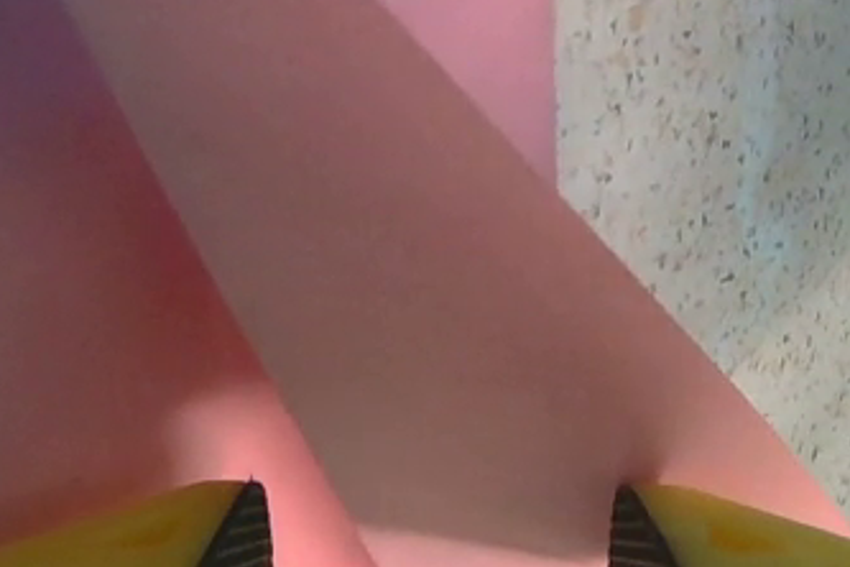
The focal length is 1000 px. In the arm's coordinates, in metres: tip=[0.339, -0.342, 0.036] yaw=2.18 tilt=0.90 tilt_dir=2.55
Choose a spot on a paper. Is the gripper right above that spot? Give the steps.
Paper: pixel (376, 272)
Going straight down, the gripper lands at: (377, 503)
Gap right in the image ≈ -0.001 m
Gap up in the image ≈ 0.025 m
Image right, in the arm's axes = (cos(yaw), sin(yaw)) = (cos(2.18), sin(2.18)) = (-0.572, 0.820)
Image up, in the arm's axes = (-sin(yaw), cos(yaw)) = (-0.820, -0.572)
Move = gap right * image right + gap up * image up = -0.001 * (-0.572, 0.820) + 0.025 * (-0.820, -0.572) = (-0.020, -0.015) m
New position = tip + move = (0.339, -0.342) + (-0.020, -0.015) = (0.319, -0.357) m
Length of the move = sqrt((-0.020)^2 + (-0.015)^2) = 0.025 m
Lined up (within 0.02 m)? 0.025 >= 0.02, so no
